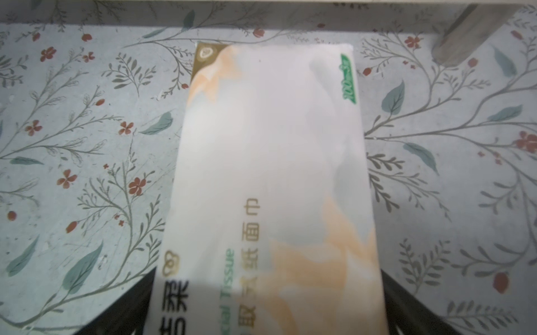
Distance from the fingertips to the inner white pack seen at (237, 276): 38mm.
